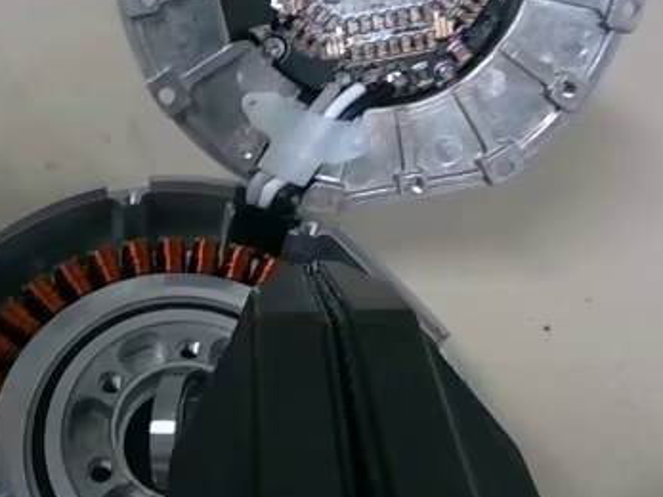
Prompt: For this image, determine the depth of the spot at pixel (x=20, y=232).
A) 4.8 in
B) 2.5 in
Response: A

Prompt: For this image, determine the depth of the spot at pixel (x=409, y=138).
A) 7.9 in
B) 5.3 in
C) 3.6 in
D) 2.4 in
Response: B

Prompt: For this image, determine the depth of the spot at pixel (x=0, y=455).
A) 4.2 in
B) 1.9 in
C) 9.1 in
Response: A

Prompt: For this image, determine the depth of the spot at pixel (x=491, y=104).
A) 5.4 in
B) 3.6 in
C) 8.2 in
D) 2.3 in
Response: A

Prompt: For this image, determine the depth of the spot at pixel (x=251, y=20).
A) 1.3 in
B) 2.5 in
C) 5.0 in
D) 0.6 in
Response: C

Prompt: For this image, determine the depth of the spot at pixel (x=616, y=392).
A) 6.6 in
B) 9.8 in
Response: A

